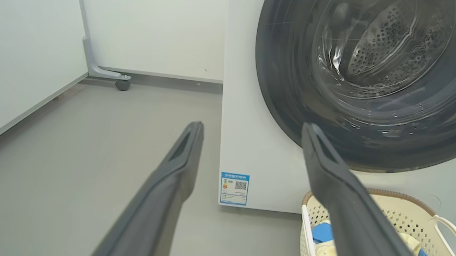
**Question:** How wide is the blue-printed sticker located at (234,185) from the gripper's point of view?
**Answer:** Probably around 6.3 cm.

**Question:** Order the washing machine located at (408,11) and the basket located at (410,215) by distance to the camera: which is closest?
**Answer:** The washing machine, it seems.

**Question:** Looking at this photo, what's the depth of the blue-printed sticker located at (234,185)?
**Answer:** Roughly 57.8 cm.

